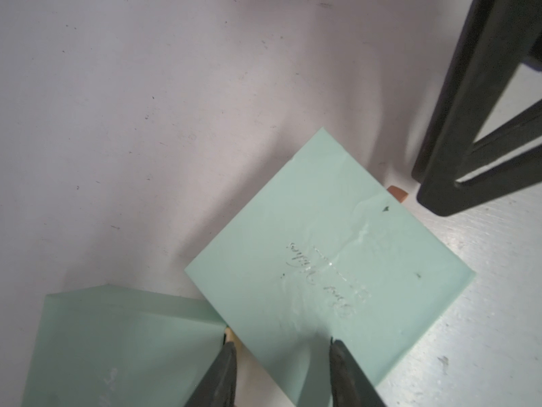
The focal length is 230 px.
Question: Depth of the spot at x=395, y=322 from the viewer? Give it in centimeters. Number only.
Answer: 9.4

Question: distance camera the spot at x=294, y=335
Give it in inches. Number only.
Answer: 3.7

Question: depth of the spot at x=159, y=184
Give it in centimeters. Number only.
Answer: 14.7

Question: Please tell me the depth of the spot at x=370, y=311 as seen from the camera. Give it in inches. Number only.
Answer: 3.7

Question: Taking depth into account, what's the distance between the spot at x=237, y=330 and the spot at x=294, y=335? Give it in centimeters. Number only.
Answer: 2.4

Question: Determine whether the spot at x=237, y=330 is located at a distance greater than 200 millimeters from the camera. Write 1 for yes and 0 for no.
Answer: 0

